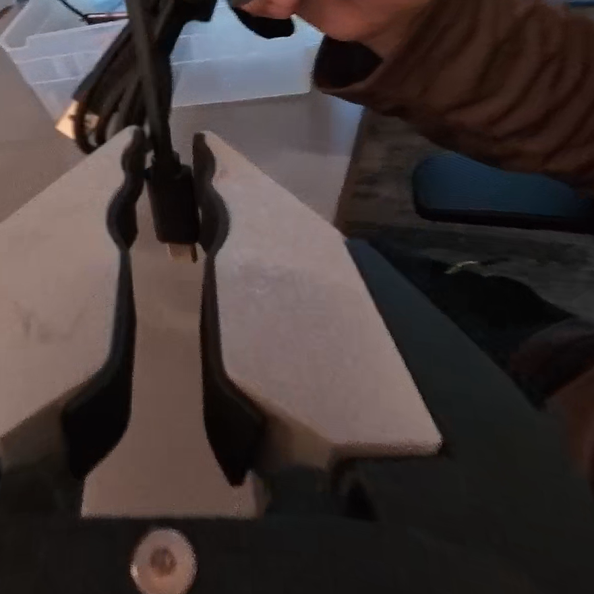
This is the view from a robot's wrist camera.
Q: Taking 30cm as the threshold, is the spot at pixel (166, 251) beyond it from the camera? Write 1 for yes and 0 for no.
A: 1
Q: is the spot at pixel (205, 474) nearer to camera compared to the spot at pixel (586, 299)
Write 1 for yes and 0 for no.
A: 1
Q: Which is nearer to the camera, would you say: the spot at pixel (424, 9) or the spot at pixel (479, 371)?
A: the spot at pixel (479, 371)
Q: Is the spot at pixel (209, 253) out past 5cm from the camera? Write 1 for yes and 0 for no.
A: 1
